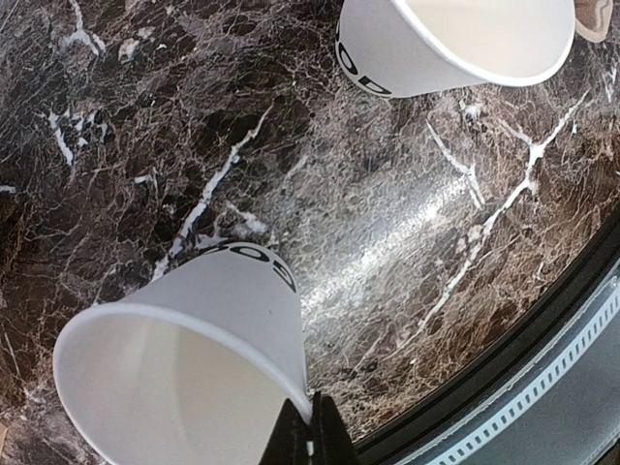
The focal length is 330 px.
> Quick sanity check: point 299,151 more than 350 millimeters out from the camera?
Nope.
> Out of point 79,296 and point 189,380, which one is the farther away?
Point 79,296.
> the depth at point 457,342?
229 millimeters.
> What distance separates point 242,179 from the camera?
187 millimeters.
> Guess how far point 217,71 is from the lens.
172 millimeters.
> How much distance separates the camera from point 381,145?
192 millimeters.
